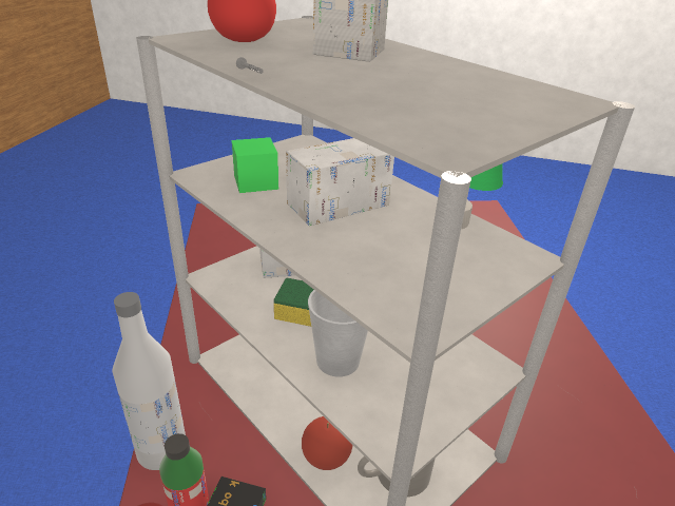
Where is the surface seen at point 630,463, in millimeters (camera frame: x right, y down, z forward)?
(465, 334, 842)

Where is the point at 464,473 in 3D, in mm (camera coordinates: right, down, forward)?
(194, 337, 809)

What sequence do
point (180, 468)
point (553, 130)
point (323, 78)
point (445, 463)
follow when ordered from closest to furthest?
point (553, 130), point (323, 78), point (180, 468), point (445, 463)

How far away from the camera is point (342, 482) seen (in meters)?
0.789

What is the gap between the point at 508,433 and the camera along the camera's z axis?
31.24 inches

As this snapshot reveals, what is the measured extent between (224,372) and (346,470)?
29.0 cm

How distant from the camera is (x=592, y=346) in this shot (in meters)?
1.061

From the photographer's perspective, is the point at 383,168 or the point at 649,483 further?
the point at 649,483

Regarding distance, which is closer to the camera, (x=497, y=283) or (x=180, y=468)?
(x=497, y=283)

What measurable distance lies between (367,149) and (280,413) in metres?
0.472

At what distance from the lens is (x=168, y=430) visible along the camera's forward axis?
76.5 cm

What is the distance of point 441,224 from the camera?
38.4cm

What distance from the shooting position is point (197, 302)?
1.125 metres

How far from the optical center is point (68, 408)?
1702 mm

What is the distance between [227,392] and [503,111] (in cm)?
66.6

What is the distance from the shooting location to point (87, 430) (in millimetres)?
1637

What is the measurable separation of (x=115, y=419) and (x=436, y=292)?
1.561m
